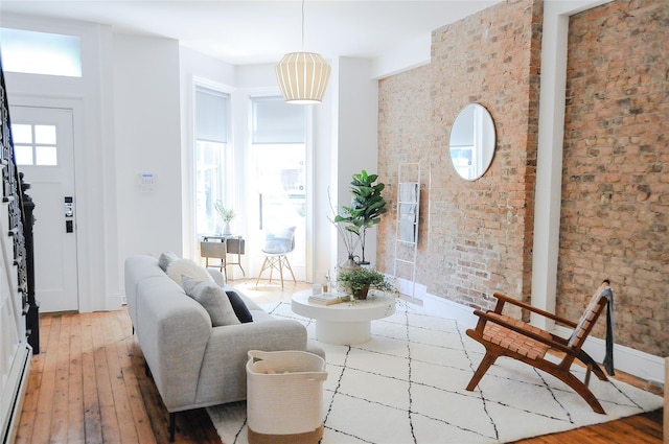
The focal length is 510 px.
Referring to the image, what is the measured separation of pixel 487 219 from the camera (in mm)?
4699

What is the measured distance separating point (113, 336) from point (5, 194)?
5.63 feet

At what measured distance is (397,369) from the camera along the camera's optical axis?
3.76 m

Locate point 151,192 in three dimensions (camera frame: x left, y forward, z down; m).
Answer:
(2.07, 5.73, -0.33)

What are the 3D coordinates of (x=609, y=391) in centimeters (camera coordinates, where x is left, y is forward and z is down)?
(-183, 337, 113)

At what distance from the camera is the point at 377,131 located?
6789 mm

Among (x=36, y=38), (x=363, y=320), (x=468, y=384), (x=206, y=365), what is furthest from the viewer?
(x=36, y=38)

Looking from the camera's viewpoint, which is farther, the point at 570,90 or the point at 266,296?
the point at 266,296

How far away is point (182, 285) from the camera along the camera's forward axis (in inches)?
132

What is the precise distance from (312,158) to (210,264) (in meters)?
1.98

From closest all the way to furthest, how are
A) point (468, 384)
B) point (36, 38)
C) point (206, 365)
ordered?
point (206, 365)
point (468, 384)
point (36, 38)

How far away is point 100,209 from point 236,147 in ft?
7.43

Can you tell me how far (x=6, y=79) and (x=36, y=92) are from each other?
25 cm

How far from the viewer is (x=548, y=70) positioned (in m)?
4.15

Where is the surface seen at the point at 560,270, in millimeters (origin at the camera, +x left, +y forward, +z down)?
(-1897, 4250, 403)

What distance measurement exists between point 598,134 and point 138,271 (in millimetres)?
3585

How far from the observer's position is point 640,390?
11.1ft

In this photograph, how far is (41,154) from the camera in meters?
5.04

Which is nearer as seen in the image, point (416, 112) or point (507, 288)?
point (507, 288)

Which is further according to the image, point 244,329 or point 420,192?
point 420,192

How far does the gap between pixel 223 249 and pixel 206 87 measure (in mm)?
2141

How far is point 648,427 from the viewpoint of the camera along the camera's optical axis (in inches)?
114

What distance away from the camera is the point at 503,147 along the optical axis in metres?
4.52
